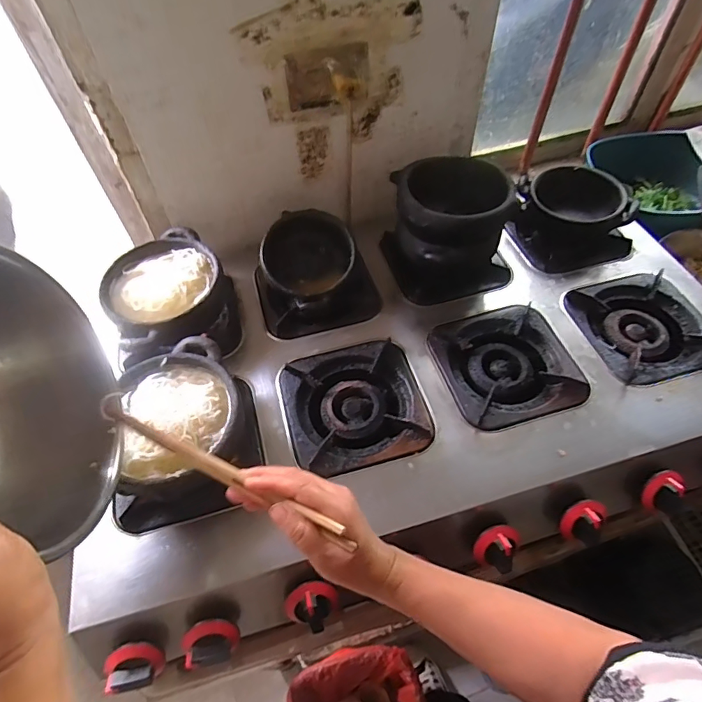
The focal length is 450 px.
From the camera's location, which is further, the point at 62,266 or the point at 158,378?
the point at 62,266

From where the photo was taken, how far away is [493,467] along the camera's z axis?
557 mm

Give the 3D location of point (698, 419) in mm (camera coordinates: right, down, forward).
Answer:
(450, 88, 586)

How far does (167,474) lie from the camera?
47.6cm

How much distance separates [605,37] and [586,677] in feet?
3.328

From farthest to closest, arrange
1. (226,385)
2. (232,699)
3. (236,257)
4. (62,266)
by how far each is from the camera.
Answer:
(62,266)
(232,699)
(236,257)
(226,385)

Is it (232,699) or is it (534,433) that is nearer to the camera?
(534,433)

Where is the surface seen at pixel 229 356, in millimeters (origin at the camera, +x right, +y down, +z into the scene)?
(-182, 8, 681)

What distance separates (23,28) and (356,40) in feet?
1.394

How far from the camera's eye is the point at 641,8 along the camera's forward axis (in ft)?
2.610

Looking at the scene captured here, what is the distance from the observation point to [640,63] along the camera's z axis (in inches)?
35.69

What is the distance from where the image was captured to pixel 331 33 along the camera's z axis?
62.4cm

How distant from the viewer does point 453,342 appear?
0.664 meters

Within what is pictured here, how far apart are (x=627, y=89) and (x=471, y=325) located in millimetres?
679

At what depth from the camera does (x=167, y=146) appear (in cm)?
65.5

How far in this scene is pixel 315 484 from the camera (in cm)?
37.9

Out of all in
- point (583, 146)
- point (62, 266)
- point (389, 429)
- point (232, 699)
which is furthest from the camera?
point (62, 266)

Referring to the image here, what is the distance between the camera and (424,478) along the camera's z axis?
0.548 m

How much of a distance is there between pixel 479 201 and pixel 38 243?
2374 mm

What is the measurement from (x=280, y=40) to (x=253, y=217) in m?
0.275

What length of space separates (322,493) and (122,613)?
31.0 cm

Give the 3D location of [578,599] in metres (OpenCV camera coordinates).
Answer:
(0.407, 0.446, 0.810)
